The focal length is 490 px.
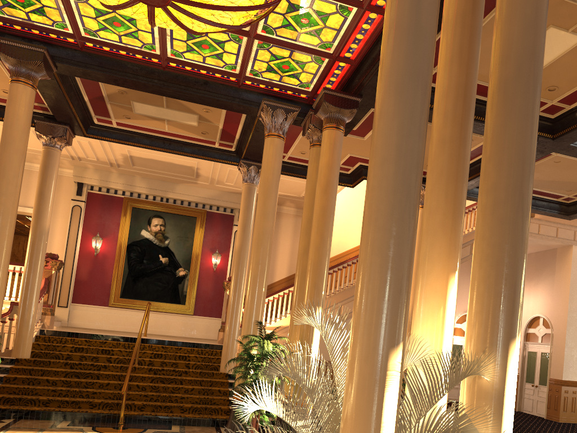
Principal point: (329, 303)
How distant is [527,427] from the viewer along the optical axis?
13.9 meters

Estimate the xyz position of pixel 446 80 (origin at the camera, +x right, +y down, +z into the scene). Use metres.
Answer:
(0.98, -1.87, 4.11)

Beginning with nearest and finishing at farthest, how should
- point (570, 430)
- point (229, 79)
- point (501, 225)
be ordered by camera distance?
point (501, 225) → point (229, 79) → point (570, 430)

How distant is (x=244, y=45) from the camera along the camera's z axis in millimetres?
7314

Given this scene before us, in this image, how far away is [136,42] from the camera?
7.50m

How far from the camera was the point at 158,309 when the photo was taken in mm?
15485

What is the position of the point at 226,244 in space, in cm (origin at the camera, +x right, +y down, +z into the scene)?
(-335, -195, 1622)

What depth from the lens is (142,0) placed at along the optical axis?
5558 mm

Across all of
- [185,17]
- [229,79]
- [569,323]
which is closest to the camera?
[185,17]

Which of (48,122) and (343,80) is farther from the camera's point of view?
(48,122)

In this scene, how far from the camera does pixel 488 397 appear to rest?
10.2ft

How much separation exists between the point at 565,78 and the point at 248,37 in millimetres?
4755

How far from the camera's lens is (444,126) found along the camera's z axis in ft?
13.4

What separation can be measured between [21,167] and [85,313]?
827cm

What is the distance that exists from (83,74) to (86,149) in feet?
18.3

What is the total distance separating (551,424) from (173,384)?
1118cm

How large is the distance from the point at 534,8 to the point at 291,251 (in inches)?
553

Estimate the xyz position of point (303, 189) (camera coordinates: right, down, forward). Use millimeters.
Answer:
(-763, -3446, 14804)

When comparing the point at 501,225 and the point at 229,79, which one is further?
the point at 229,79

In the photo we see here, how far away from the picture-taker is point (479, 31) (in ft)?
13.7

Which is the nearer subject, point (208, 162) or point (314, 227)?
point (314, 227)

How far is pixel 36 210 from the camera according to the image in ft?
33.6

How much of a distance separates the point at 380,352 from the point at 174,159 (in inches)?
471
